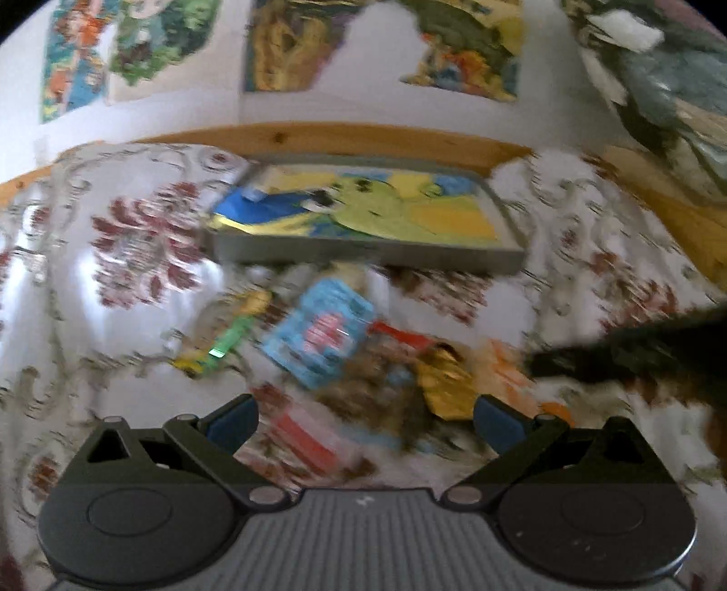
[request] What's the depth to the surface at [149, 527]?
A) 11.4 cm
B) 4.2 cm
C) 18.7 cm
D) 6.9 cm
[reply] B
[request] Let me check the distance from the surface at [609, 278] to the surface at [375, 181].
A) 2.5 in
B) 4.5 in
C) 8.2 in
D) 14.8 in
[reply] D
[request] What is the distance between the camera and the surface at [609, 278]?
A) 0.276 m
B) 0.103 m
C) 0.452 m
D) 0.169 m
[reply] A
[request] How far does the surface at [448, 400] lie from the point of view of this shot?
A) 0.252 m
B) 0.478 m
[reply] A
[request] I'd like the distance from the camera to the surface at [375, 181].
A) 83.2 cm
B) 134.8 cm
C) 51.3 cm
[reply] C
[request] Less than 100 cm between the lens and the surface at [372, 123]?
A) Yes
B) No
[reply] A
